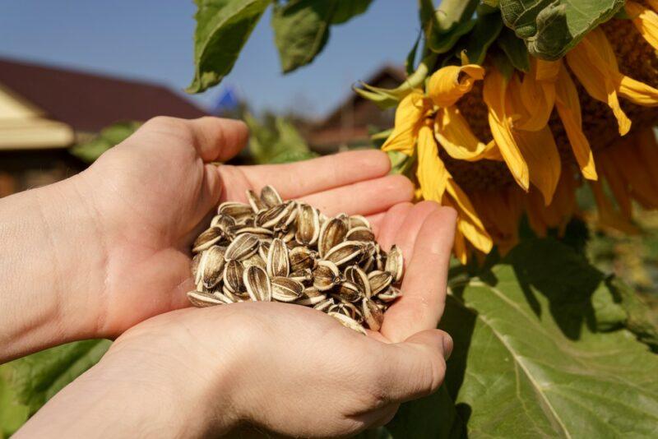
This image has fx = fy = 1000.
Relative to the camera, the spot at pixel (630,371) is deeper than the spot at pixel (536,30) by 12.1 centimeters.
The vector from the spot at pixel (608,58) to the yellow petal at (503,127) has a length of 6.7 centimeters.
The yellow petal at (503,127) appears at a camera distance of 54.9 centimeters.
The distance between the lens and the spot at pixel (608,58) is 54.1 centimeters.
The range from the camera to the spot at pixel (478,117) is 57.4 centimeters.
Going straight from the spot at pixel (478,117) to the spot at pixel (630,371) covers 18.1 centimeters.
